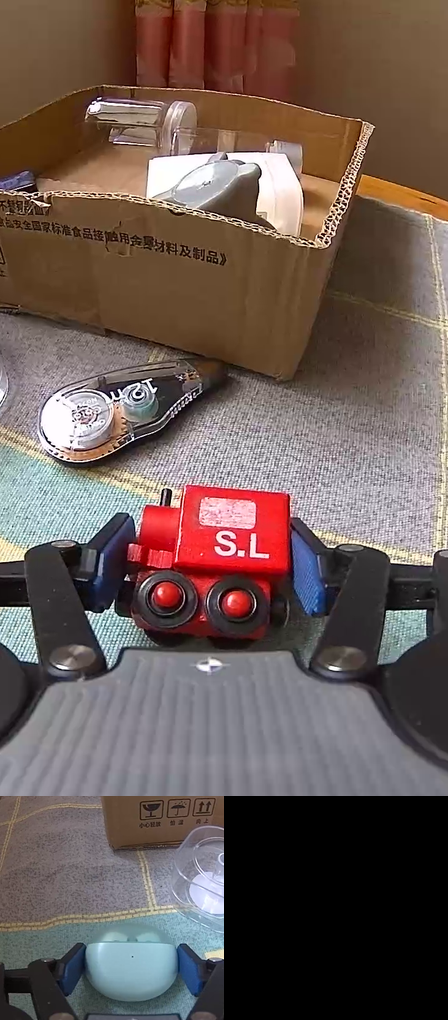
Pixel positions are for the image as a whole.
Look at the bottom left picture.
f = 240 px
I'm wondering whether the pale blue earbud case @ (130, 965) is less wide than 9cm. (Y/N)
Y
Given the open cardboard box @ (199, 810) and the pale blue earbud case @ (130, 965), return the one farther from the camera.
the open cardboard box
